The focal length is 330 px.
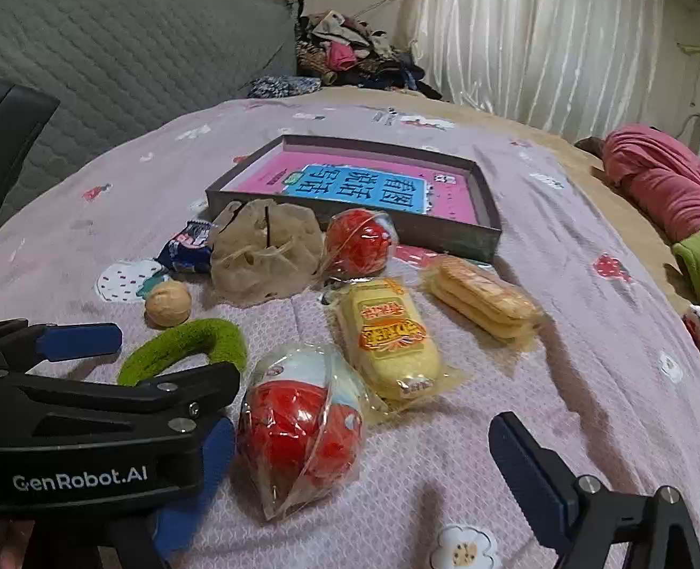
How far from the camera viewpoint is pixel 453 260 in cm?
23.1

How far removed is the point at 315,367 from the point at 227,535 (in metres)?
0.08

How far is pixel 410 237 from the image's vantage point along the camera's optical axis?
0.30 metres

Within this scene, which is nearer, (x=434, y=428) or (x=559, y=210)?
(x=434, y=428)

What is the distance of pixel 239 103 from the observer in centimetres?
83.4

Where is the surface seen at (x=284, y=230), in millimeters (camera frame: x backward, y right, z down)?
(-225, -46, -39)

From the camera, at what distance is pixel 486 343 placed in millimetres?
197

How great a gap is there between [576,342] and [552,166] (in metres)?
0.62

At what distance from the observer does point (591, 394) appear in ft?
0.52

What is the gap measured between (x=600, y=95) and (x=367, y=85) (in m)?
2.07

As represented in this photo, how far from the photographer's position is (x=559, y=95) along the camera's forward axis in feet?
6.38

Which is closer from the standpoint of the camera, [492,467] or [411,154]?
[492,467]

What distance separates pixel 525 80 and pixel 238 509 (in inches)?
113.67

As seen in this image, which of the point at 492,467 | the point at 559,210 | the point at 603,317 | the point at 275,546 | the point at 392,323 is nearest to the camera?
the point at 275,546

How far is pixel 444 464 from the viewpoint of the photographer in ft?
0.44

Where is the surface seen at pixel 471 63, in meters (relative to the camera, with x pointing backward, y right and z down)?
(-1.943, 0.873, -1.707)

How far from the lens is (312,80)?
133.8cm
